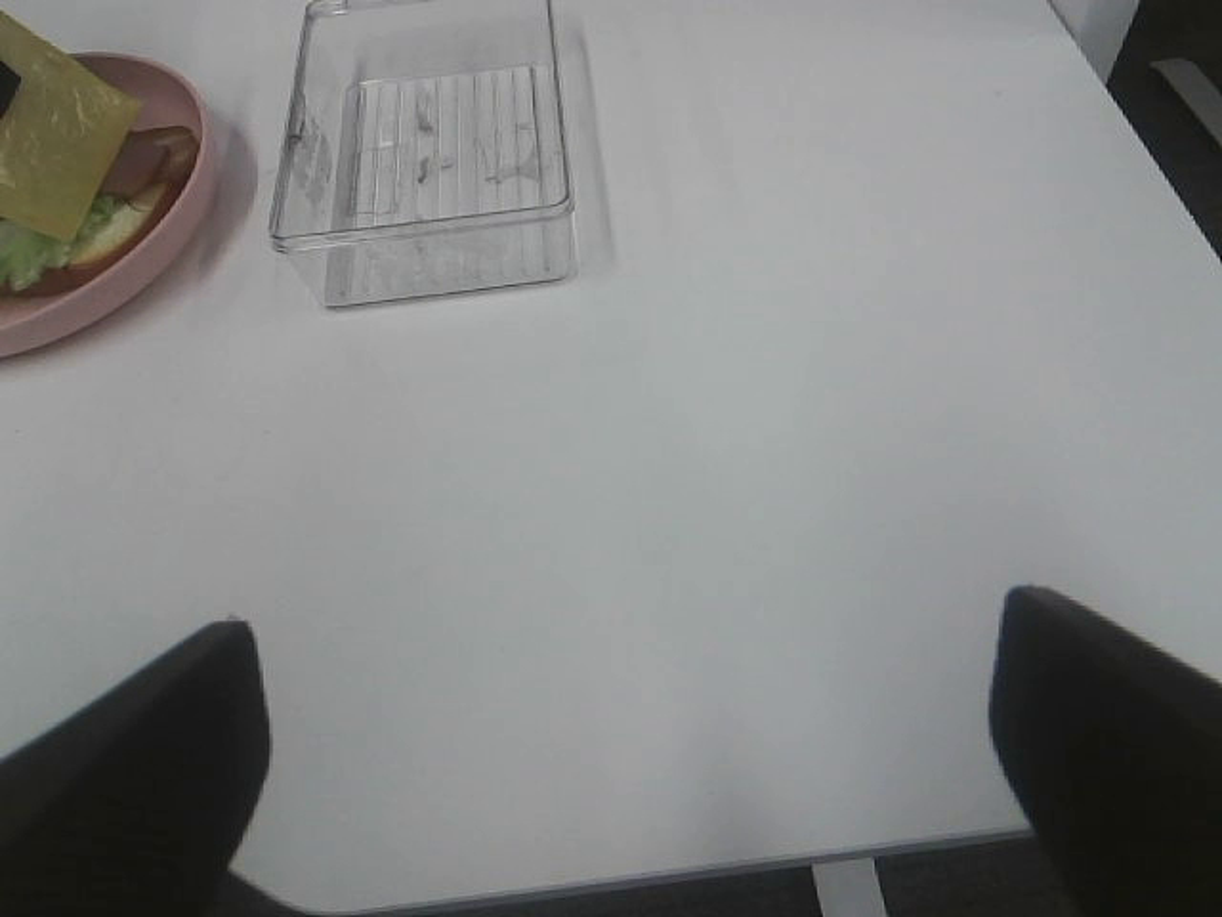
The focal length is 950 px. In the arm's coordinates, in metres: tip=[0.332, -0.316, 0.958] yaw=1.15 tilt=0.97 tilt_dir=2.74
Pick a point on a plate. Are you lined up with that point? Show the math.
Plate: pixel (41, 319)
Going straight down, the gripper lands at: (609, 915)
Error right in the picture ≈ -0.247 m
Error up in the picture ≈ 0.234 m
Picture right, in the arm's axes = (cos(yaw), sin(yaw)) = (cos(1.15), sin(1.15)) = (0.408, 0.913)
Picture up, in the arm's axes = (-sin(yaw), cos(yaw)) = (-0.913, 0.408)
Move = error right · picture right + error up · picture up = -0.247 · (0.408, 0.913) + 0.234 · (-0.913, 0.408) = (-0.314, -0.130) m
Goal = tip + move = (0.332, -0.316) + (-0.314, -0.130) = (0.018, -0.446) m
Distance to move = √((-0.314)² + (-0.130)²) = 0.340 m
Lined up (within 0.02 m)? 0.340 ≥ 0.02, so no
